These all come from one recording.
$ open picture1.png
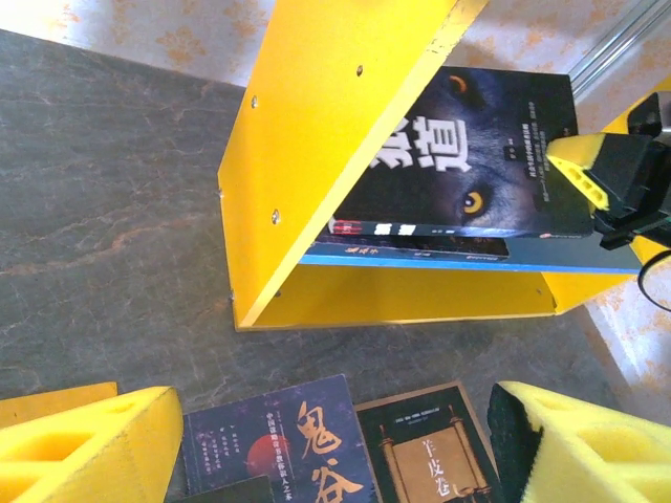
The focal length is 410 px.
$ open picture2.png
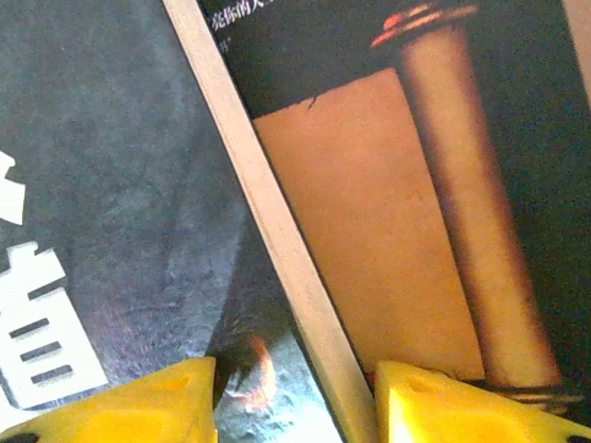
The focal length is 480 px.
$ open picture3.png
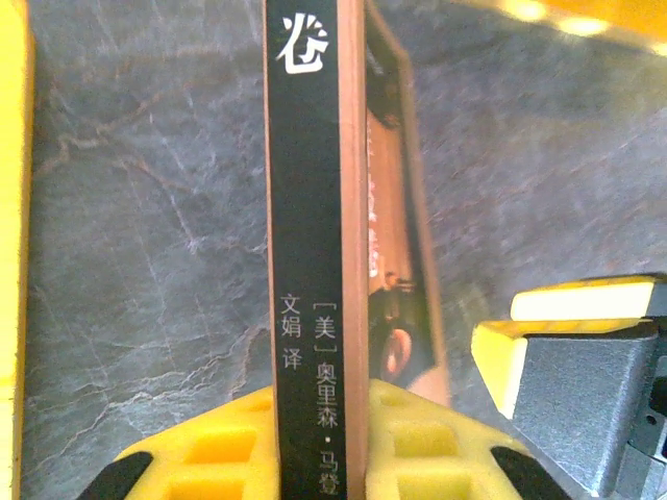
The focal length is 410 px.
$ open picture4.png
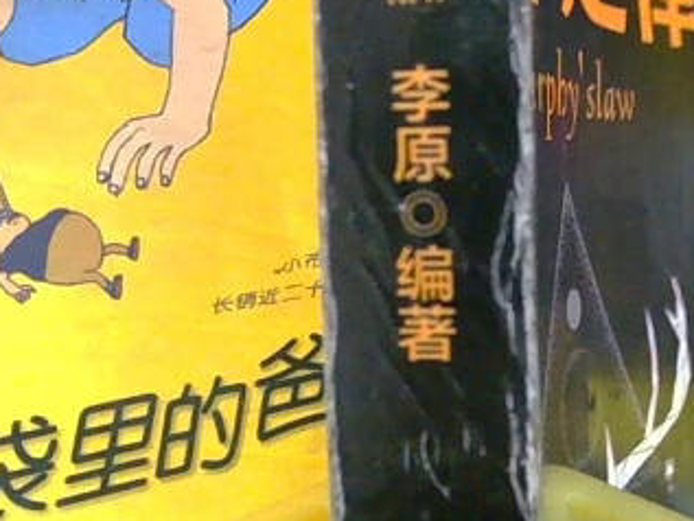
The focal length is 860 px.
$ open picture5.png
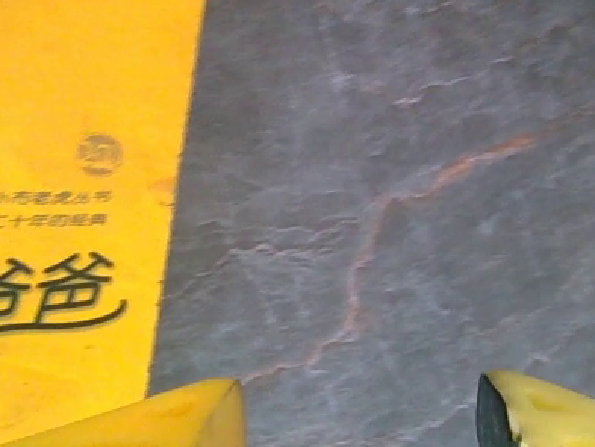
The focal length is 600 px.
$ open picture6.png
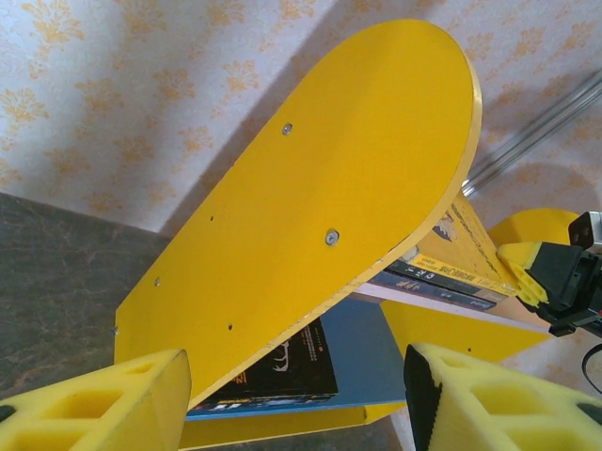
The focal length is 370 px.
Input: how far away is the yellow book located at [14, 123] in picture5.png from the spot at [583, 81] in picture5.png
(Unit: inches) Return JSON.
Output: {"estimate_in": 8.3}
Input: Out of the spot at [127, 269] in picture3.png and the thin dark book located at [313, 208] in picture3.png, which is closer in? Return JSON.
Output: {"estimate": "thin dark book located at [313, 208] in picture3.png"}
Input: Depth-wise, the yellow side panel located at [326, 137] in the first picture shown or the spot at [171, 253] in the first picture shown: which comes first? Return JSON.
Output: {"estimate": "yellow side panel located at [326, 137] in the first picture shown"}
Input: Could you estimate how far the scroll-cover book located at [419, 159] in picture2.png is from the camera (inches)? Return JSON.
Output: {"estimate_in": 3.2}
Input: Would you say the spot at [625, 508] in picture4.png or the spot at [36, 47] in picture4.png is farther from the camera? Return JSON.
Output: {"estimate": "spot at [36, 47] in picture4.png"}
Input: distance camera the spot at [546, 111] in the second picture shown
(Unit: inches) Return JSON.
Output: {"estimate_in": 2.8}
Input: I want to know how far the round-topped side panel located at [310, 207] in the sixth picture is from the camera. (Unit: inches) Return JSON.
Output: {"estimate_in": 11.3}
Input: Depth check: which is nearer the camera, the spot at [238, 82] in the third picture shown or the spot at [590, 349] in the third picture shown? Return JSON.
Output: {"estimate": "spot at [590, 349] in the third picture shown"}
